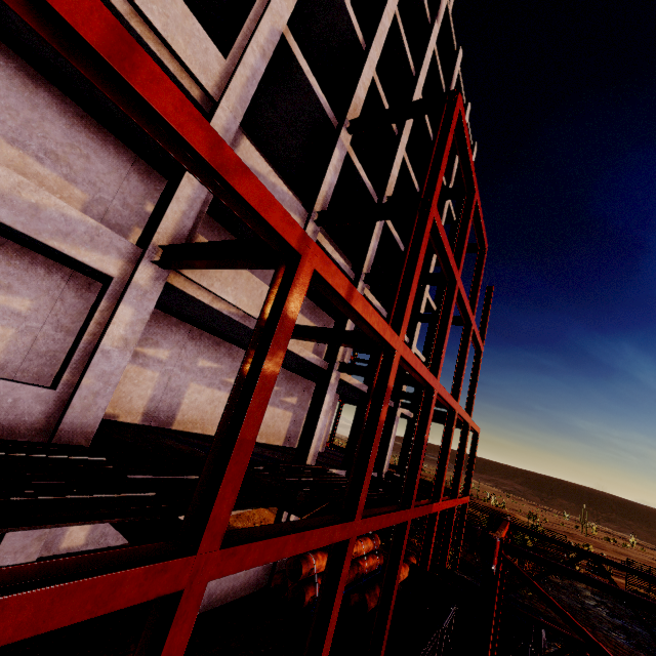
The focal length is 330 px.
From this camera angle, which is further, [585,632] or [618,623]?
[618,623]

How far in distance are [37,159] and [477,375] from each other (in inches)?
767

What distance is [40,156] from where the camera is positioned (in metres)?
8.20

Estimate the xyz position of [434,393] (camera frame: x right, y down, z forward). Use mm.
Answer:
(3477, 2133, 10750)

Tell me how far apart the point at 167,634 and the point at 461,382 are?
13282 mm

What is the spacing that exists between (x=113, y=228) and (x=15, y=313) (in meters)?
3.33

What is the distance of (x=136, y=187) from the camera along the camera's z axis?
10117 millimetres

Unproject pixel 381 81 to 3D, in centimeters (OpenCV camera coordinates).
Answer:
(292, -1340, 1783)

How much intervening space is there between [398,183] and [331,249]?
370 inches

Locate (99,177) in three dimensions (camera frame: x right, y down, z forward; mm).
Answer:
(-6459, -4253, 9289)

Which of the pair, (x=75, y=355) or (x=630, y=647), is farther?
(x=630, y=647)

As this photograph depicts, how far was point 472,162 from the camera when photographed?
1190cm

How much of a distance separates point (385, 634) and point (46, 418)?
10027mm

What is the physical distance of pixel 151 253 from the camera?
21.7ft

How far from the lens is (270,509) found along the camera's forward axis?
16578mm

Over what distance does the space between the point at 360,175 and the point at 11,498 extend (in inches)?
549

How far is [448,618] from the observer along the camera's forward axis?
277 inches

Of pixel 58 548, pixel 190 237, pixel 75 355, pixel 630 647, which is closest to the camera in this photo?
pixel 75 355

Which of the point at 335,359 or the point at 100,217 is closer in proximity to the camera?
the point at 100,217

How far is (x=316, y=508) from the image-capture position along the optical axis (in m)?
6.07

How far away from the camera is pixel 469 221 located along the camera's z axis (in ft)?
41.2

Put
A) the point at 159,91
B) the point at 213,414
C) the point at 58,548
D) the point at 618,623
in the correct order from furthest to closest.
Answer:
the point at 618,623 > the point at 213,414 > the point at 58,548 > the point at 159,91

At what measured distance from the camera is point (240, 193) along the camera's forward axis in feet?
11.5
